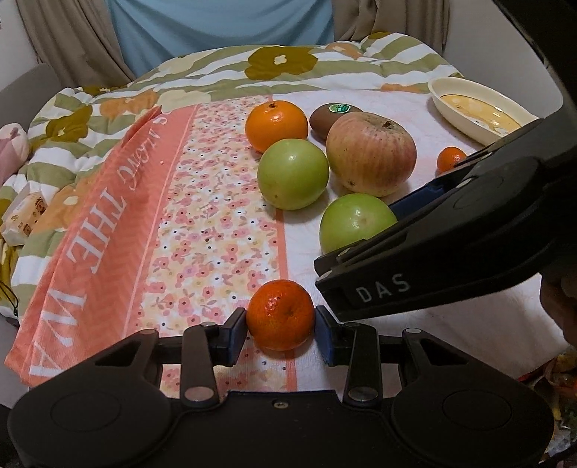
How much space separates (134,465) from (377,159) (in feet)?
0.658

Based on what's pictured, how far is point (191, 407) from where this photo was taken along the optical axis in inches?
2.12

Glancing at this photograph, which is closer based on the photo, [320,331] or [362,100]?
[320,331]

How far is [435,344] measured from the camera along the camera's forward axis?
0.275 feet

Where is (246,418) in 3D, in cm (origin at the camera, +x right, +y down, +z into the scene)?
(-0.9, 4.1, 5.2)

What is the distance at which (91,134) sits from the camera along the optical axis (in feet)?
2.400

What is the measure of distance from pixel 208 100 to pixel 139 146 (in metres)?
0.554

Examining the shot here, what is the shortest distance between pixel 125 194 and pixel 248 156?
128 millimetres

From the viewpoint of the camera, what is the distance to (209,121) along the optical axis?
0.338 metres

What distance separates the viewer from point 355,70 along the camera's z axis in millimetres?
777

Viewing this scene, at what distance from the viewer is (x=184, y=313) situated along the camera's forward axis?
174 millimetres

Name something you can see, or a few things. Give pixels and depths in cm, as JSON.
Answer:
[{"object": "small tangerine", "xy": [281, 314], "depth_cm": 13.4}, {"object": "flowered pink cloth", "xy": [219, 224], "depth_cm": 22.1}]

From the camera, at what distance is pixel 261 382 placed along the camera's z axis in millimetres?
143

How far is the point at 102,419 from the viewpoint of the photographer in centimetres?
4.0

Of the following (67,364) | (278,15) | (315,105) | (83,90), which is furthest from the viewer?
(278,15)

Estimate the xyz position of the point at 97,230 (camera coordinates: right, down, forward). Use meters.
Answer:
(-0.144, -0.005, 0.175)

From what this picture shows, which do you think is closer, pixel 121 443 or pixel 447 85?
pixel 121 443
